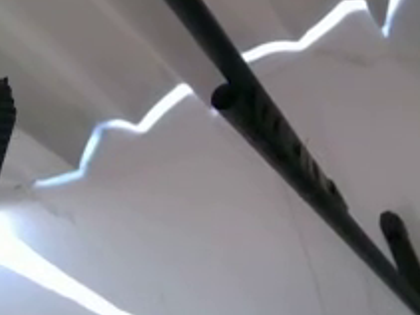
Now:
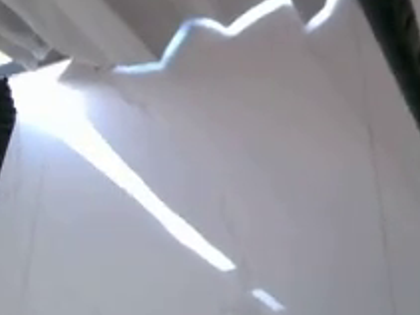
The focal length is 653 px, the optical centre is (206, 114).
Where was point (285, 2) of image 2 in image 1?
[188, 92]
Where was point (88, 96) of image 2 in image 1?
[13, 216]
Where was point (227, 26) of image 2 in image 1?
[138, 124]
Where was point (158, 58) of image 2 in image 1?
[76, 167]
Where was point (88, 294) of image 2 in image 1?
out of view
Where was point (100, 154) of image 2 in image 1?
[34, 272]
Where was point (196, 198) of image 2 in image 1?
[136, 299]
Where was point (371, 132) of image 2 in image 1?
[290, 202]
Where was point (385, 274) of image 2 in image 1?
out of view
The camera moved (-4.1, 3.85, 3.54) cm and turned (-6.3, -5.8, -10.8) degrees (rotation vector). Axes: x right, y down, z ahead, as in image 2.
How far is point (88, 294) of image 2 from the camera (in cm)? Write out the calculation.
In image 1: out of view, so can't triangulate
Depth ≈ 135.5 cm
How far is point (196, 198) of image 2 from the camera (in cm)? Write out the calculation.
In image 1: (136, 299)
Lens distortion: small
With the camera's turn undone = (136, 299) rotated by (6.3, 5.8, 10.8) degrees = (177, 213)
Disparity in x = 177 − 196 = -19 px
Pixels from centre = 177 − 206 = -29 px
Depth = (focal length × move right − pixels from centre × move ahead) / disparity = (653 × (-4.1) − (-29) × 3.54) / (-19) = (-2677.3 − (-102.66)) / (-19) = -2574.64 / (-19) = 135.5 cm
